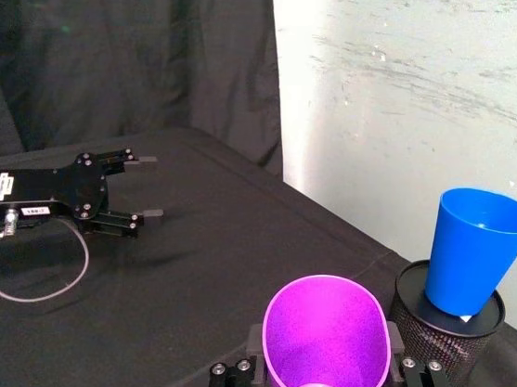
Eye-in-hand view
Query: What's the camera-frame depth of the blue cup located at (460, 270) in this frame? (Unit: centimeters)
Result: about 25.1 centimeters
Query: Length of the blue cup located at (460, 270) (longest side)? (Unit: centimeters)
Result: about 9.4 centimeters
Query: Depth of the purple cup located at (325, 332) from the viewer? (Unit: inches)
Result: about 6.9 inches
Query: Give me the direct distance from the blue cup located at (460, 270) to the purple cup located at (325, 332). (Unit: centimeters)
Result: about 12.6 centimeters
